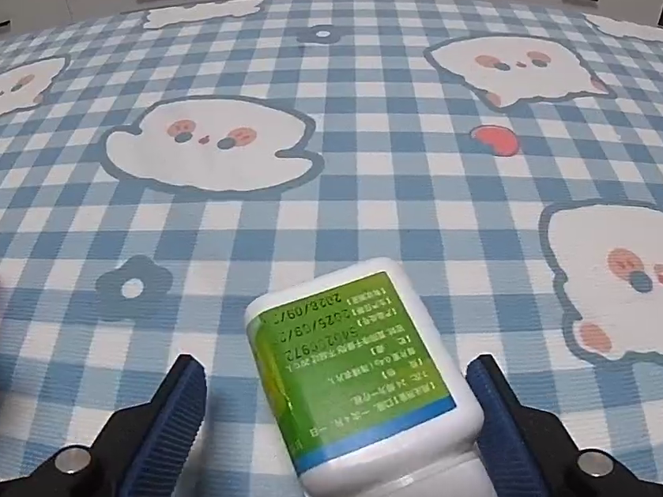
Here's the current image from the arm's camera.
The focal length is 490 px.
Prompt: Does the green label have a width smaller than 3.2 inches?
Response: yes

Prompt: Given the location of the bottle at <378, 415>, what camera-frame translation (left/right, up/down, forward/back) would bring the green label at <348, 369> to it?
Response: 0.2 inches right, 0.3 inches down and 0.3 inches back

